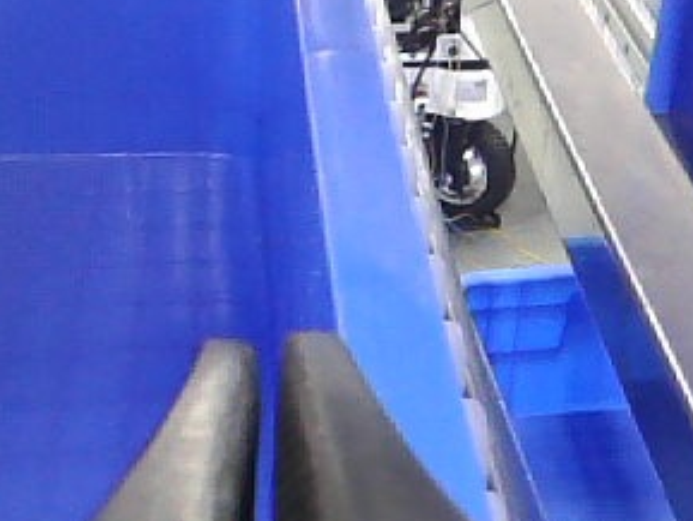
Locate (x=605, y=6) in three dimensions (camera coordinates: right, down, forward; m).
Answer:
(0.143, -0.140, 0.651)

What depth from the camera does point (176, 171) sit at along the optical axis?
1.494 ft

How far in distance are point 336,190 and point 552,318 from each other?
2.692 ft

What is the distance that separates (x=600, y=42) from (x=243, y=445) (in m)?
0.429

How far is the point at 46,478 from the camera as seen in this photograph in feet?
1.115

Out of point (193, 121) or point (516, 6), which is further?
point (516, 6)

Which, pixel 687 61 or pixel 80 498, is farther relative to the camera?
pixel 687 61

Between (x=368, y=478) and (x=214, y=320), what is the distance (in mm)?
305

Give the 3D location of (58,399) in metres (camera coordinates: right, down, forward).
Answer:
(-0.088, 0.042, 0.364)

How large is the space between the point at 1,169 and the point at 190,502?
0.389 metres

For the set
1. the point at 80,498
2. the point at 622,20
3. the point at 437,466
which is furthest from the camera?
the point at 622,20

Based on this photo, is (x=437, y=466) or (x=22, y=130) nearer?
(x=437, y=466)

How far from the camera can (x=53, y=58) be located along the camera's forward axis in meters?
0.432

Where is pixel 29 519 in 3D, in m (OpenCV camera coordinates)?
(-0.086, 0.070, 0.328)

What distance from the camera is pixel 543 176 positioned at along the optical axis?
456 mm

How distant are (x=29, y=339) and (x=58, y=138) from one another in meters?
0.102

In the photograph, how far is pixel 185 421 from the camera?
0.098 metres

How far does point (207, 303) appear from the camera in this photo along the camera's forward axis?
399mm

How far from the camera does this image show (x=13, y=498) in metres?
0.334

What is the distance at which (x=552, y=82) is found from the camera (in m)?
0.466

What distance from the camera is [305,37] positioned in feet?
0.765

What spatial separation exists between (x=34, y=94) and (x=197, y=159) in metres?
0.068

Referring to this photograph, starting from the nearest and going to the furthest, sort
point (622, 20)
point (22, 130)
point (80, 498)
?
1. point (80, 498)
2. point (22, 130)
3. point (622, 20)
